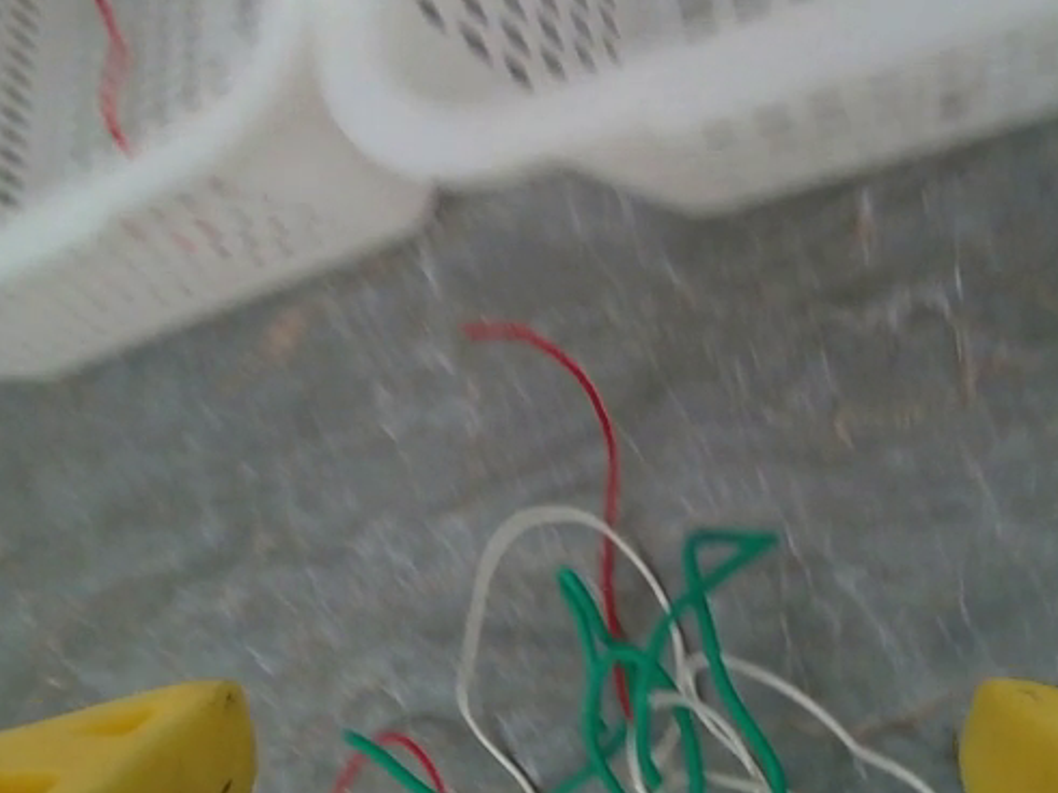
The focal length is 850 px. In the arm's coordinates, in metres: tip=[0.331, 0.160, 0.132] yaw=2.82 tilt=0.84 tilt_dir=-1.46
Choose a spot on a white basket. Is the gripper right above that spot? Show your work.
White basket: at (61, 248)
Where the gripper would land: (821, 683)
Gap right in the picture ≈ -0.135 m
Gap up in the picture ≈ 0.092 m
Picture right, in the arm's axes = (cos(yaw), sin(yaw)) = (cos(2.82), sin(2.82)) = (-0.949, 0.316)
Picture up, in the arm's axes = (-sin(yaw), cos(yaw)) = (-0.316, -0.949)
Move = gap right · picture right + gap up · picture up = -0.135 · (-0.949, 0.316) + 0.092 · (-0.316, -0.949) = (0.099, -0.130) m
Target = tip + move = (0.331, 0.160) + (0.099, -0.130) = (0.430, 0.030) m
Distance to move = √(0.099² + (-0.130)²) = 0.163 m
Lined up (within 0.02 m)? 0.163 ≥ 0.02, so no
